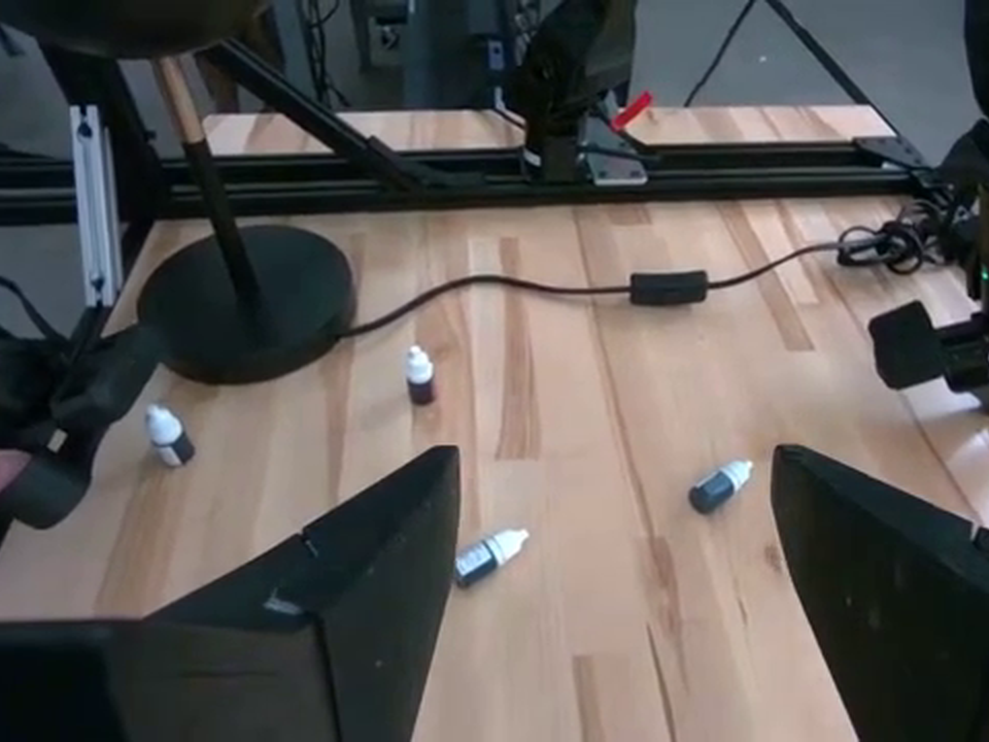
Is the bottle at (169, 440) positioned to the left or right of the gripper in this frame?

Left.

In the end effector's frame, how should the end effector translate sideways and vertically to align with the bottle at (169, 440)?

25.3 cm left and 12.8 cm down.

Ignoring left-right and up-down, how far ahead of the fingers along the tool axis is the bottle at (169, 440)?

26.8 cm.

